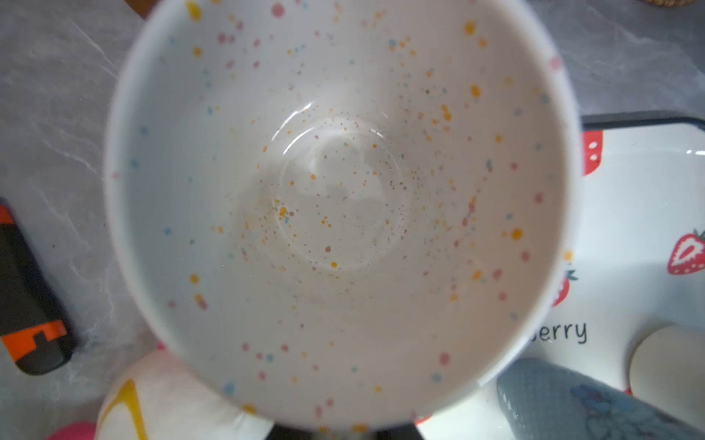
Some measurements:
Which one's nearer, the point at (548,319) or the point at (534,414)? The point at (534,414).
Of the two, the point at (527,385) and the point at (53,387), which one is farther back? The point at (53,387).
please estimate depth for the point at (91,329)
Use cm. 22 centimetres.
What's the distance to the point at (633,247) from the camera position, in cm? 21 centimetres.
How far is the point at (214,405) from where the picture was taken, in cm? 15 centimetres.
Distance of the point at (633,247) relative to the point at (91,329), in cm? 48 centimetres.
